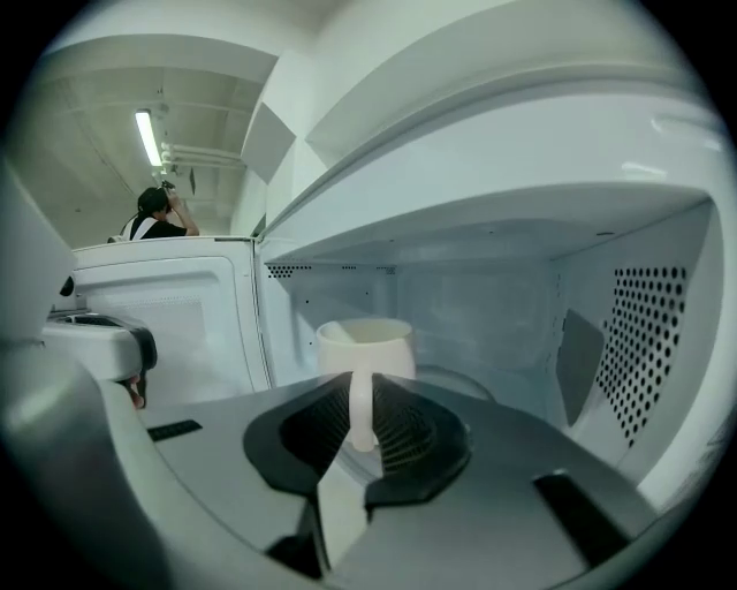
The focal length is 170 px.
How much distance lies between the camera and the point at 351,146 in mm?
564

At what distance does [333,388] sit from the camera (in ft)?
0.285

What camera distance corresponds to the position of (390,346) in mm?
113

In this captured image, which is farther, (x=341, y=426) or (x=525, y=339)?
(x=525, y=339)

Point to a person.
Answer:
[156, 212]

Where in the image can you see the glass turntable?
(461, 387)

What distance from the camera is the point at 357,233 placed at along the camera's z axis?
7.8 centimetres

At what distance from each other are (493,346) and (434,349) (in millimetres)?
111

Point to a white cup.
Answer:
[366, 345]

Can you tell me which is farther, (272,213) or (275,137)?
(272,213)

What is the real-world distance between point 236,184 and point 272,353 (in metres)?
4.139

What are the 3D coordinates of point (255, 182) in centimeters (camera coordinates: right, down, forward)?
(-109.5, -105.2, 138.2)

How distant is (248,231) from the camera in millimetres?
1596

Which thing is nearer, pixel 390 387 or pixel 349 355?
pixel 390 387

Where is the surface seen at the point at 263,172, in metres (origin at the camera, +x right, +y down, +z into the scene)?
(-0.523, -0.595, 0.708)

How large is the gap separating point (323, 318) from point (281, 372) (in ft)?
0.336

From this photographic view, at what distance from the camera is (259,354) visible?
19.0cm

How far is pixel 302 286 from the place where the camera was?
230 millimetres

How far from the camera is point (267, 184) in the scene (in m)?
0.778

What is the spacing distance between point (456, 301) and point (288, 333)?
0.281m
